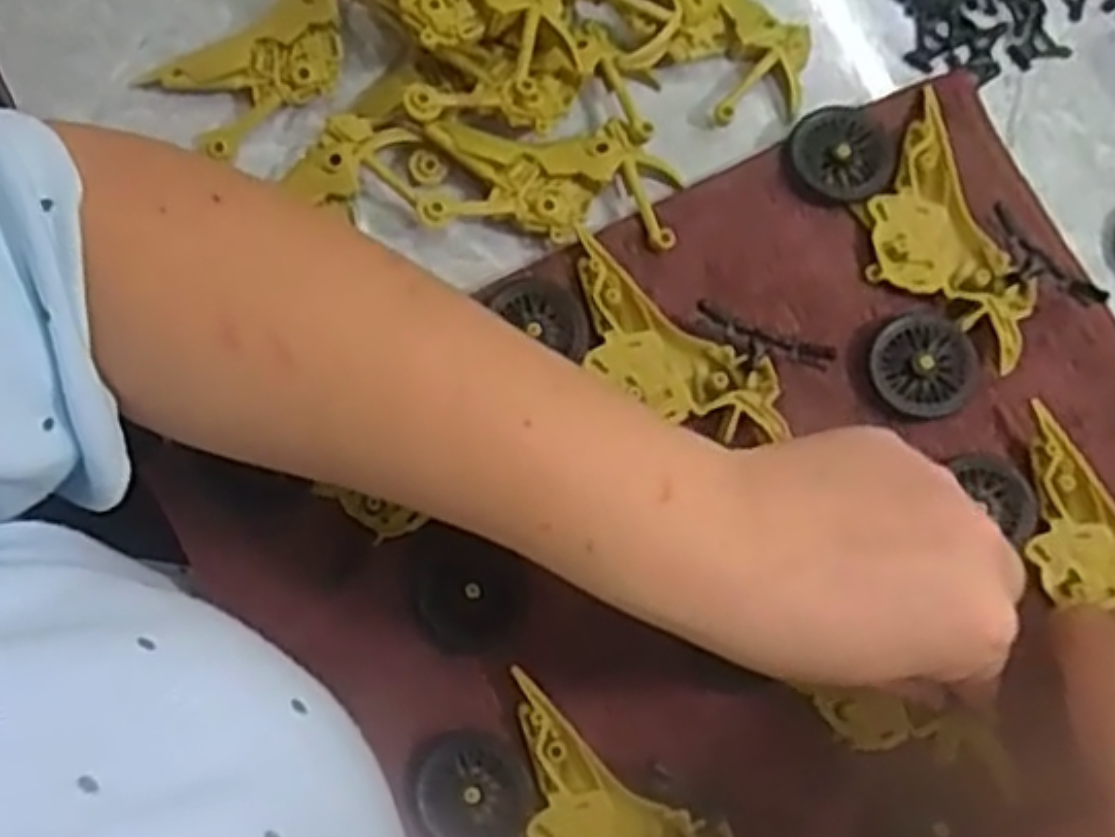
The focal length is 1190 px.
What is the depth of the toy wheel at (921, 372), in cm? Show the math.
Edges: (921, 307), (921, 422)
True size: about 4.1 cm
Size in pixels = 422 - 307 = 115 px
Depth = focal length * true size / size in pixels = 1190 * 4.1 / 115 = 42.4 cm
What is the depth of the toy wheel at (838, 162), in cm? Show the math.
Edges: (781, 156), (896, 156)
True size: about 4.3 cm
Size in pixels = 896 - 781 = 115 px
Depth = focal length * true size / size in pixels = 1190 * 4.3 / 115 = 44.5 cm
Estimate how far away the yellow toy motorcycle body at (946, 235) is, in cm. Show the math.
Edges: (932, 86), (1008, 374)
True size: about 10.9 cm
Size in pixels = sqrt((1008 - 932)^2 + (374 - 86)^2) = 298 px
Depth = focal length * true size / size in pixels = 1190 * 10.9 / 298 = 43.5 cm
